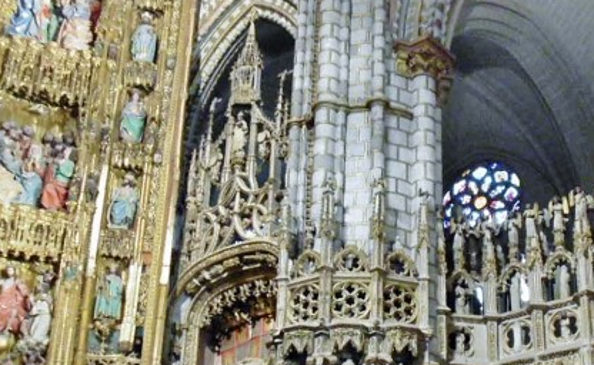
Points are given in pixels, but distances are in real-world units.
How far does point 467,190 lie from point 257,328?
810 centimetres

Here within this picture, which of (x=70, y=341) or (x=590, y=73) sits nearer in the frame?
(x=70, y=341)

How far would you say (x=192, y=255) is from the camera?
1746 cm

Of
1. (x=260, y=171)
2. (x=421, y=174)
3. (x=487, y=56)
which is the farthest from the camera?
(x=487, y=56)

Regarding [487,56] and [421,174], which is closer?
[421,174]

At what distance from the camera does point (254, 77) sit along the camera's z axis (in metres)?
18.4

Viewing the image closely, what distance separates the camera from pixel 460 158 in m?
22.6

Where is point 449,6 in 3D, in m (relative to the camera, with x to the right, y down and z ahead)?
(2.46, -2.82, 16.03)

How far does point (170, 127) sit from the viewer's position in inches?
743

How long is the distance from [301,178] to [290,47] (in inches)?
260

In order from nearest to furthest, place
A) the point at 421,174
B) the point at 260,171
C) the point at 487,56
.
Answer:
the point at 421,174 < the point at 260,171 < the point at 487,56

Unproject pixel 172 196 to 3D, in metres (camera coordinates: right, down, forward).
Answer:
(-2.22, 0.27, 18.07)

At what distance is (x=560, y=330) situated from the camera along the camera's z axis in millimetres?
13128

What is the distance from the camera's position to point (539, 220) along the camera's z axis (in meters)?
14.5

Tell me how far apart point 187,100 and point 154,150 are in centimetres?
155

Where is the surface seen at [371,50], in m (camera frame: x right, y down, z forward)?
(1.16, -2.00, 15.26)

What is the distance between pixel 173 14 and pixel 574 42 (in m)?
8.23

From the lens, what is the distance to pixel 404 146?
584 inches

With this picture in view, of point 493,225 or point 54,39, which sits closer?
point 493,225

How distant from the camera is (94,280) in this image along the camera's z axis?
1710 cm

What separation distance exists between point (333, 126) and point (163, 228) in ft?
15.0

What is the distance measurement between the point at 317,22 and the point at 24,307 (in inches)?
267

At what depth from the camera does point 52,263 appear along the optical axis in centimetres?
1725
